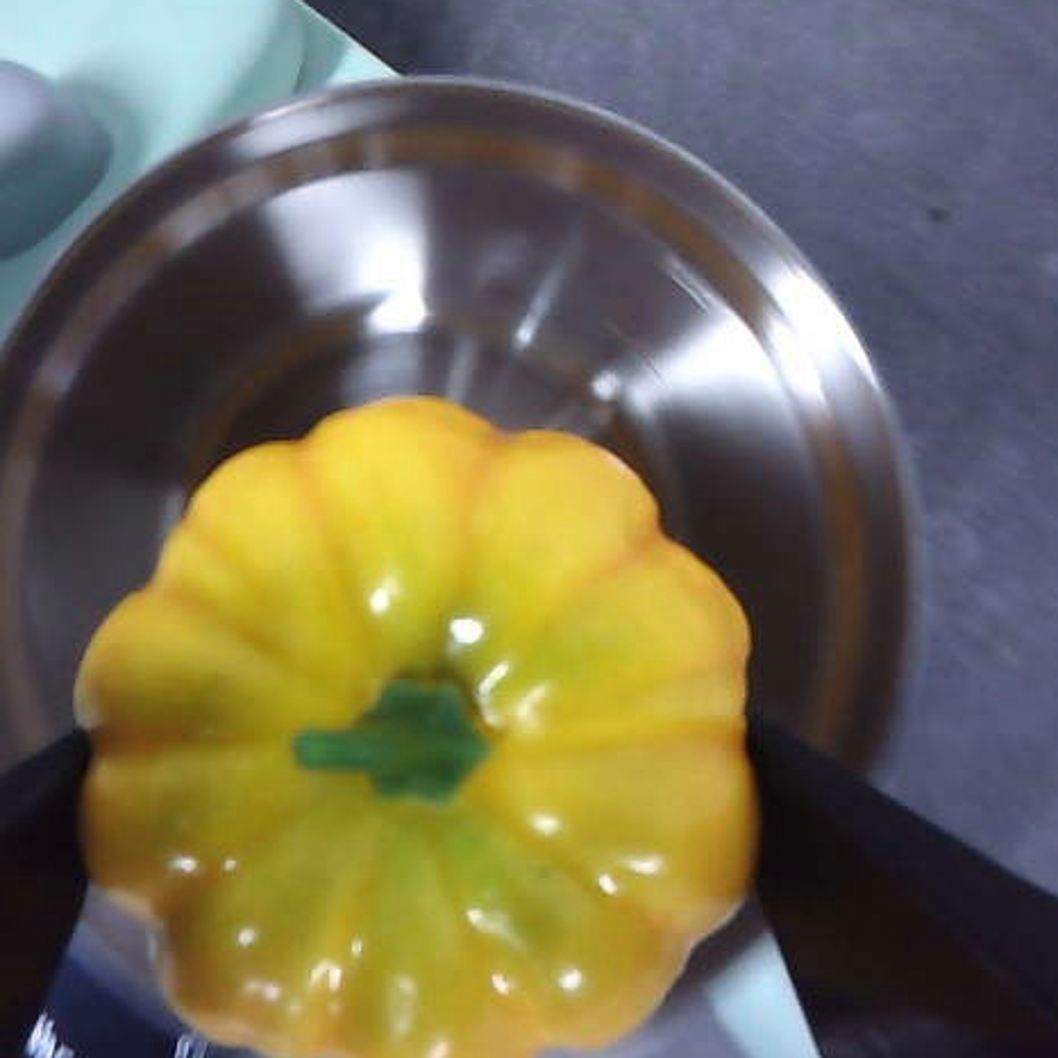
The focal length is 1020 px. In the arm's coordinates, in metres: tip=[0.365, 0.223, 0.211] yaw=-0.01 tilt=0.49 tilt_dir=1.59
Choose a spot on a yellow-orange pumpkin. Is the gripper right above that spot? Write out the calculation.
Yellow-orange pumpkin: at (421, 723)
Where the gripper would land: (425, 757)
Gap right in the picture ≈ -0.001 m
Gap up in the picture ≈ 0.007 m
Picture right, in the arm's axes = (cos(yaw), sin(yaw)) = (cos(-0.01), sin(-0.01)) = (1.000, -0.010)
Picture up, in the arm's axes = (-sin(yaw), cos(yaw)) = (0.010, 1.000)
Move = gap right · picture right + gap up · picture up = -0.001 · (1.000, -0.010) + 0.007 · (0.010, 1.000) = (-0.001, 0.007) m
Target = tip + move = (0.365, 0.223) + (-0.001, 0.007) = (0.364, 0.230) m
Length of the move = √((-0.001)² + 0.007²) = 0.007 m
Lined up (within 0.02 m)? 0.007 < 0.02, so yes
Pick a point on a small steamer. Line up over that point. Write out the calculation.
Small steamer: at (423, 380)
Where the gripper would land: (425, 757)
Gap right in the picture ≈ -0.002 m
Gap up in the picture ≈ 0.065 m
Picture right, in the arm's axes = (cos(yaw), sin(yaw)) = (cos(-0.01), sin(-0.01)) = (1.000, -0.010)
Picture up, in the arm's axes = (-sin(yaw), cos(yaw)) = (0.010, 1.000)
Move = gap right · picture right + gap up · picture up = -0.002 · (1.000, -0.010) + 0.065 · (0.010, 1.000) = (-0.001, 0.065) m
Target = tip + move = (0.365, 0.223) + (-0.001, 0.065) = (0.364, 0.288) m
Length of the move = √((-0.001)² + 0.065²) = 0.065 m
Lined up already (within 0.02 m)? 0.065 ≥ 0.02, so no
